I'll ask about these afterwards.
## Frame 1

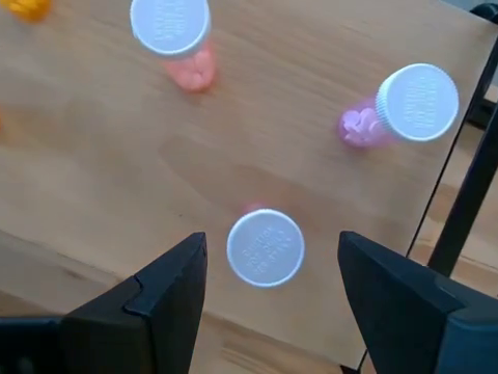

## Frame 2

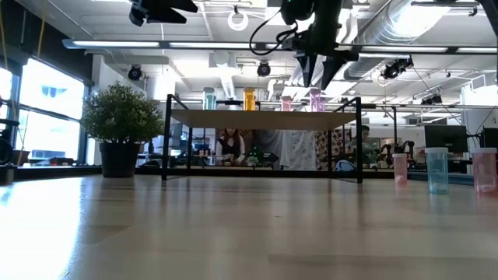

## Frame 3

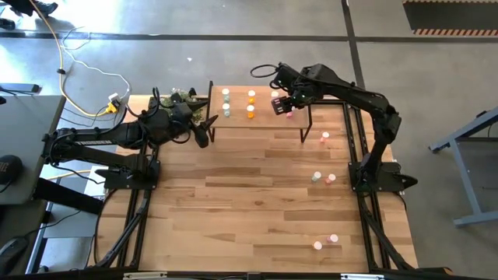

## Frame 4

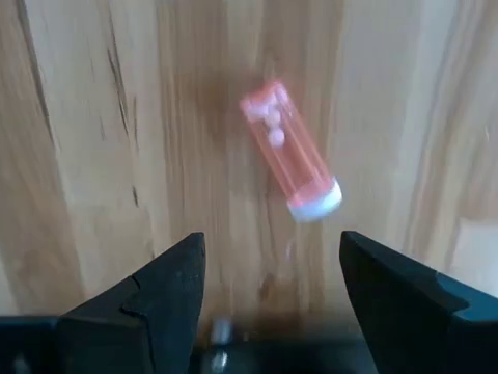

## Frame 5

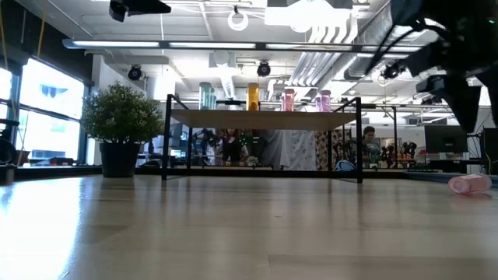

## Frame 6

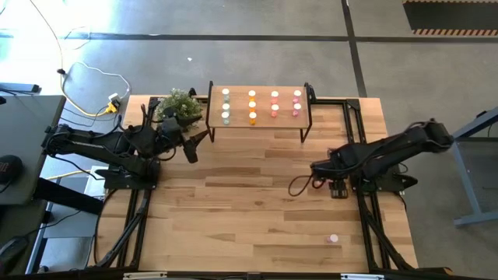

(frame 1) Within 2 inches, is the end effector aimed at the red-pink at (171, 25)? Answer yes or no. no
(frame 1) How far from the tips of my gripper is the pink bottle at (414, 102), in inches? 2.6 inches
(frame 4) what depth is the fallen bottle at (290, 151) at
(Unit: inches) 6.8 inches
